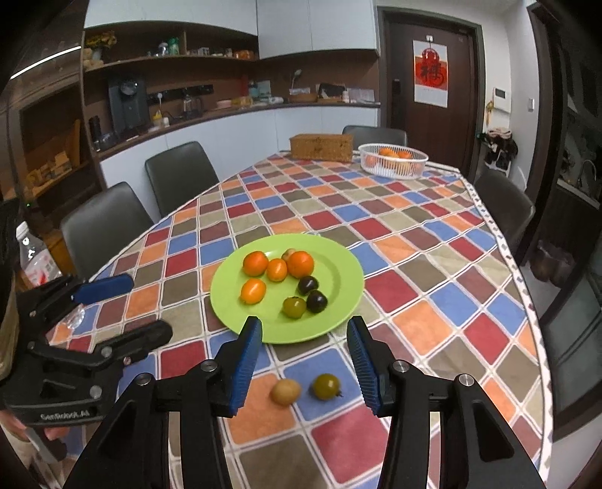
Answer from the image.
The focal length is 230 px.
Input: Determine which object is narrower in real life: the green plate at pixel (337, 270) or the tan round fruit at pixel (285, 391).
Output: tan round fruit
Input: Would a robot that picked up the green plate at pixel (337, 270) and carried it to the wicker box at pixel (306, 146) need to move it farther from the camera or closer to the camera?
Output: farther
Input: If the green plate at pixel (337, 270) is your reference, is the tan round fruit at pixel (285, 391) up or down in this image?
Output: down
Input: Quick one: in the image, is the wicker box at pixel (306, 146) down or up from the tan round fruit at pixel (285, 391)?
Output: up
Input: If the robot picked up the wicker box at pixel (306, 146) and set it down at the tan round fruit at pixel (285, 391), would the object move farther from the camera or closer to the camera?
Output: closer
